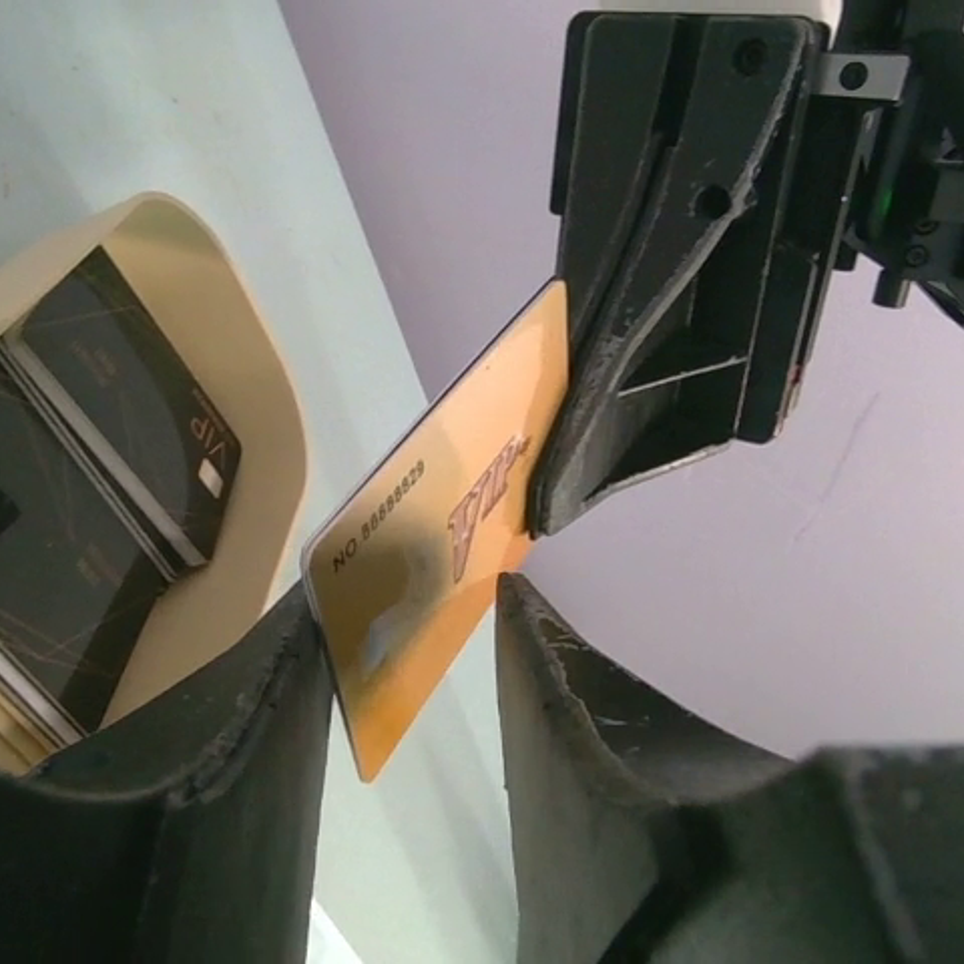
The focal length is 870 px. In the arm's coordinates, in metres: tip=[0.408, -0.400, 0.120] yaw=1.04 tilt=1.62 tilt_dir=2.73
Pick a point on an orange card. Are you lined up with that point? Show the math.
Orange card: at (408, 553)
Where the gripper would land, going straight down: (413, 588)
Gap right in the image ≈ -0.011 m
Gap up in the image ≈ -0.003 m
Image right, in the arm's axes = (cos(yaw), sin(yaw)) = (cos(1.04), sin(1.04)) = (0.506, 0.862)
Image up, in the arm's axes = (-sin(yaw), cos(yaw)) = (-0.862, 0.506)
Move = gap right * image right + gap up * image up = -0.011 * (0.506, 0.862) + (-0.003) * (-0.862, 0.506) = (-0.003, -0.011) m
Goal = tip + move = (0.408, -0.400) + (-0.003, -0.011) = (0.405, -0.411) m
Length of the move = sqrt((-0.003)^2 + (-0.011)^2) = 0.011 m
Lined up (within 0.02 m)? 0.011 < 0.02, so yes
